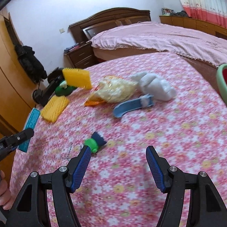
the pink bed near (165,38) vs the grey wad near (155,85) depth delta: 51 cm
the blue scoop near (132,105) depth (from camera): 19 cm
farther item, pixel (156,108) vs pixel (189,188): pixel (156,108)
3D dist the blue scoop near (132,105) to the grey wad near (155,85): 5 cm
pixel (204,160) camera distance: 9 cm
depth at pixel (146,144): 14 cm
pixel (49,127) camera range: 24 cm
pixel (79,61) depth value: 156 cm
